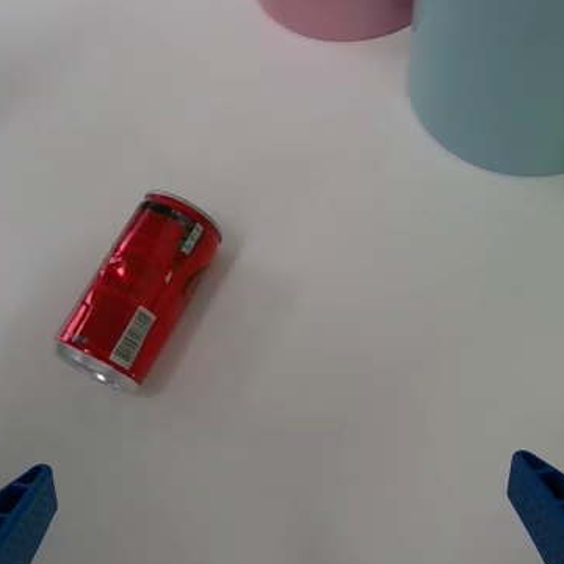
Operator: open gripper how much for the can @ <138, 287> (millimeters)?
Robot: 52 mm.
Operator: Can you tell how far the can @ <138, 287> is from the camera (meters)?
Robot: 0.325 m.
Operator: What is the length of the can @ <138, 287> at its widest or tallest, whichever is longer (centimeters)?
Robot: 10.6 cm.
